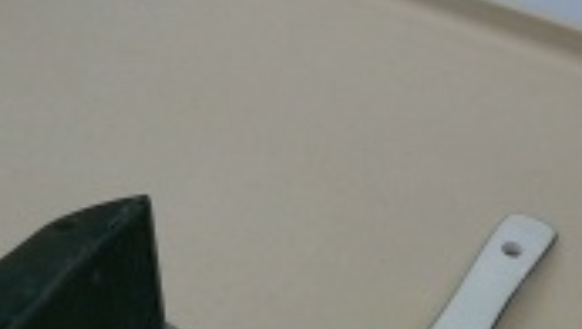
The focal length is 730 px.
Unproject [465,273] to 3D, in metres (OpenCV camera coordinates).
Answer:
(0.053, 0.033, 0.216)

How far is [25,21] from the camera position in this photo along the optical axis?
347 millimetres

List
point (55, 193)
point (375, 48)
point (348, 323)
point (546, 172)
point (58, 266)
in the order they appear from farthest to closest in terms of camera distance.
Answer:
1. point (375, 48)
2. point (55, 193)
3. point (546, 172)
4. point (348, 323)
5. point (58, 266)

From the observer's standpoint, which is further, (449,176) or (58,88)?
(58,88)

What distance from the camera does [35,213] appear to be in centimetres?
26.7

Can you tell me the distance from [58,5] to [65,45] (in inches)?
1.24

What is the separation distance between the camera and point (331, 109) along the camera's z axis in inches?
10.81

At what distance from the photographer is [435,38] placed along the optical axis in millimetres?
291

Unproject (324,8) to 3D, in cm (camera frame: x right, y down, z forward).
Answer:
(1.6, -6.7, 31.7)

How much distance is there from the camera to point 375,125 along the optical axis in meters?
0.264

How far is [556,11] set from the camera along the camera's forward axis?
0.956 feet

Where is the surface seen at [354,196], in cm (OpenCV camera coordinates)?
(2.2, 1.1, 24.5)

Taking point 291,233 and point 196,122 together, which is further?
point 196,122

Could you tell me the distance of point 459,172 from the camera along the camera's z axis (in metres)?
0.243

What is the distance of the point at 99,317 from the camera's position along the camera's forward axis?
0.082 metres

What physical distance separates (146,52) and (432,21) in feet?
0.388

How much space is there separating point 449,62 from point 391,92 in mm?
27

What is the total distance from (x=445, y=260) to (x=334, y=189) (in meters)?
0.048

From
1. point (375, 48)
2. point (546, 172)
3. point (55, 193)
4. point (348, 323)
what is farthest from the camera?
point (375, 48)

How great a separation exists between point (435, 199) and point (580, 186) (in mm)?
48

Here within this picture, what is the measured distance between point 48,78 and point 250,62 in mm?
81

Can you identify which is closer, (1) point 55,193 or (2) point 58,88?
(1) point 55,193

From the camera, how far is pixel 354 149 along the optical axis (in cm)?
25.9
